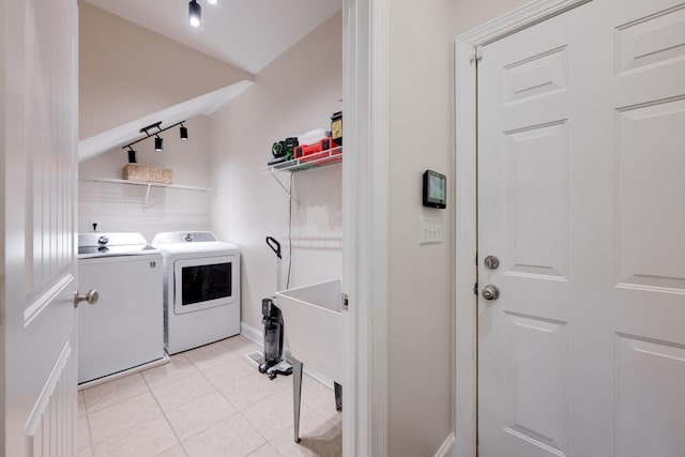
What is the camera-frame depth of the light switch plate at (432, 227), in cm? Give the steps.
Opposite edges: (430, 215), (430, 244)
Physical size parallel to the image plane ~ 12.8 cm
Size in the image = 244 - 215 = 29 px
Focal length ~ 270 px
Distance = focal length * physical size / size in the image = 270 * 12.8 / 29 = 119.2 cm
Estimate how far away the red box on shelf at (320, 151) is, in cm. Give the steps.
Opposite edges: (293, 157), (337, 145)
Physical size parallel to the image plane ~ 32.8 cm
Size in the image = sqrt((337 - 293)**2 + (157 - 145)**2) = 46 px
Distance = focal length * physical size / size in the image = 270 * 32.8 / 46 = 192.5 cm
